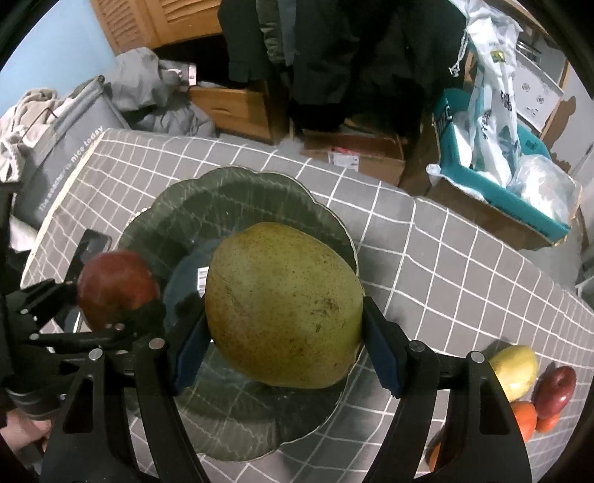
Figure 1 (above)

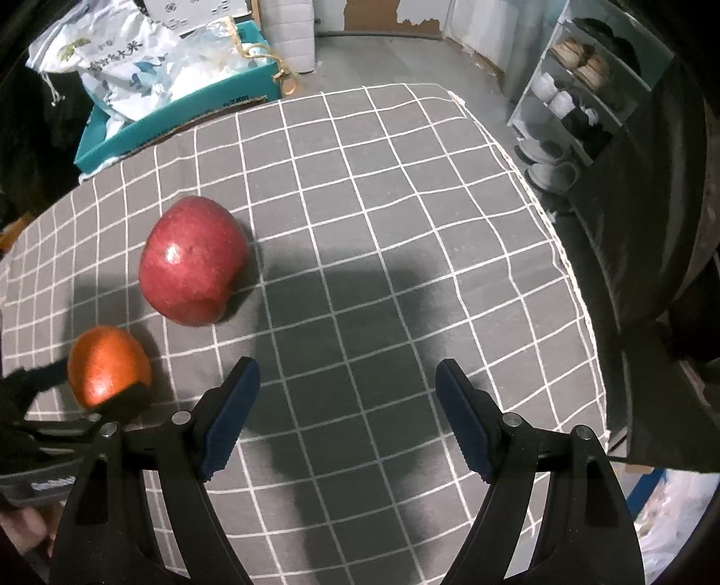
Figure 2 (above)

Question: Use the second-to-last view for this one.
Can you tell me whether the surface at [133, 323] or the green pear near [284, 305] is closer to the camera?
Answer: Looking at the surface at [133, 323] and the green pear near [284, 305], the camera sits closer to the green pear near [284, 305].

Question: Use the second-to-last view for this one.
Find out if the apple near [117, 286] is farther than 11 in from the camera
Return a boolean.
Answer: False

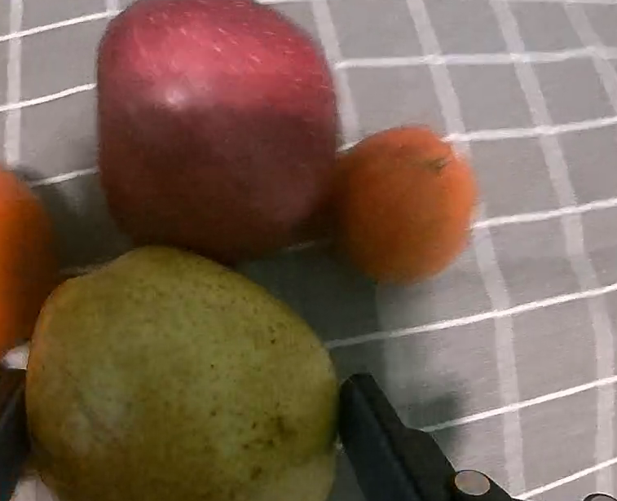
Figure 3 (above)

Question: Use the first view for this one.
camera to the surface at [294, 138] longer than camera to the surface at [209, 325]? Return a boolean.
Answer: True

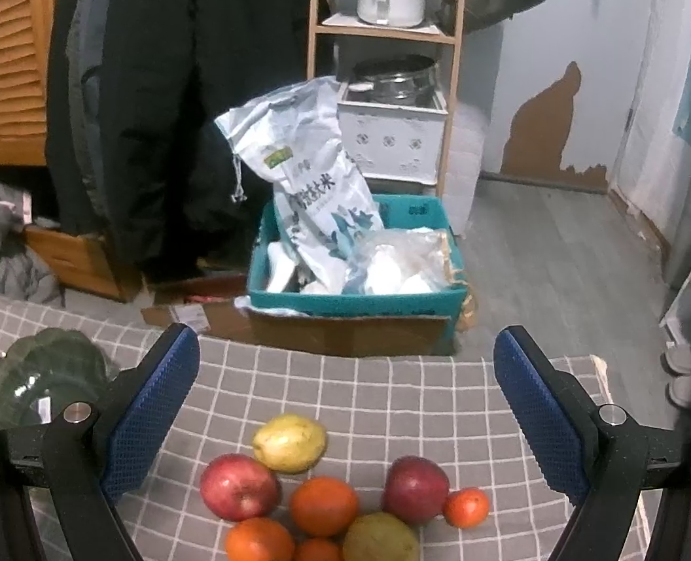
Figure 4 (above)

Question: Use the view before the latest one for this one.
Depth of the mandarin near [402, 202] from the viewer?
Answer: The mandarin near [402, 202] appears at a camera distance of 5.2 in.

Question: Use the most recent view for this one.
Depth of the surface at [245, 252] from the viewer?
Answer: The surface at [245, 252] appears at a camera distance of 40.3 in.

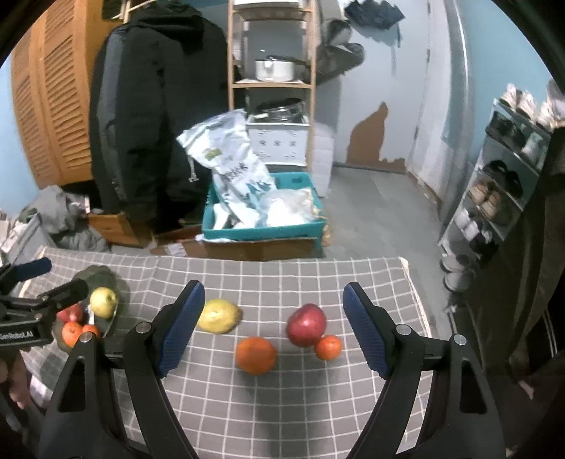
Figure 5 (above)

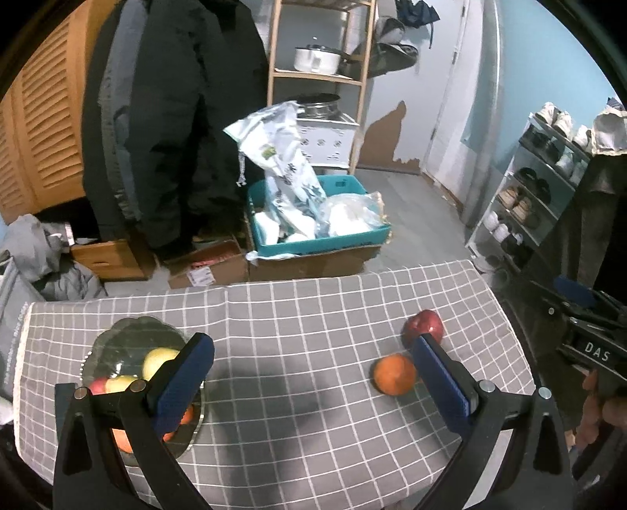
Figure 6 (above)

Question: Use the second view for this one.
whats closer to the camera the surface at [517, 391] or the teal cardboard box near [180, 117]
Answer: Looking at the surface at [517, 391] and the teal cardboard box near [180, 117], the camera sits closer to the surface at [517, 391].

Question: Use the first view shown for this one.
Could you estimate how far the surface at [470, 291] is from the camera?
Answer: The surface at [470, 291] has a depth from the camera of 6.6 in.

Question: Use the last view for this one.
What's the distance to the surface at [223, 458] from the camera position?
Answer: Along the camera's viewing axis, the surface at [223, 458] is 8.8 in out.

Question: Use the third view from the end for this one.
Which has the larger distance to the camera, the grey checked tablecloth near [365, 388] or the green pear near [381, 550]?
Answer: In terms of distance to the camera, between the grey checked tablecloth near [365, 388] and the green pear near [381, 550] the larger belongs to the grey checked tablecloth.

